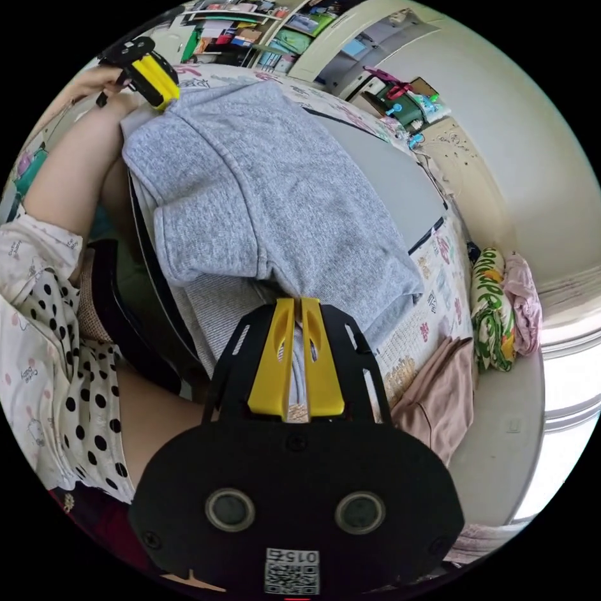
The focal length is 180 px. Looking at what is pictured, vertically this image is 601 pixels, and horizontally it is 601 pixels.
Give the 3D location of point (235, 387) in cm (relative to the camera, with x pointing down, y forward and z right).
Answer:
(3.5, 6.5, -2.6)

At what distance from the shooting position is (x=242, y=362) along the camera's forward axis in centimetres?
7.6

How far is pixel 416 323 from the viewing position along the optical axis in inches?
16.57

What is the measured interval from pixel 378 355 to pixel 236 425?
33.9 centimetres

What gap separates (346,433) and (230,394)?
4.5cm

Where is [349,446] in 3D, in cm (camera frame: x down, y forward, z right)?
(4.3, 4.2, 1.4)

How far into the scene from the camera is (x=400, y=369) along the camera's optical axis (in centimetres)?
34.8

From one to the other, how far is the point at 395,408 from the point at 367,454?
0.39 metres

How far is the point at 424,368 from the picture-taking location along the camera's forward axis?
0.39 metres

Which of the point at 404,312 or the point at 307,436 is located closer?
the point at 307,436

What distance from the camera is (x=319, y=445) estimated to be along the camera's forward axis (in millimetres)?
43

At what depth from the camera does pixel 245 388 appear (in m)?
0.07

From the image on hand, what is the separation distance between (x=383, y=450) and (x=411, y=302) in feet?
1.38

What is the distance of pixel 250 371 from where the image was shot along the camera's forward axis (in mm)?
72

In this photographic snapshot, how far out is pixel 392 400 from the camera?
323 mm

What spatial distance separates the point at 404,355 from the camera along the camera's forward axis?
36.4cm

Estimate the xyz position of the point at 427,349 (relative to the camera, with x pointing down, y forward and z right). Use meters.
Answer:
(0.134, 0.423, 0.357)

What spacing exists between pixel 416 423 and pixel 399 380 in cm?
10.4

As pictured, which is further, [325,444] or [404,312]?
[404,312]
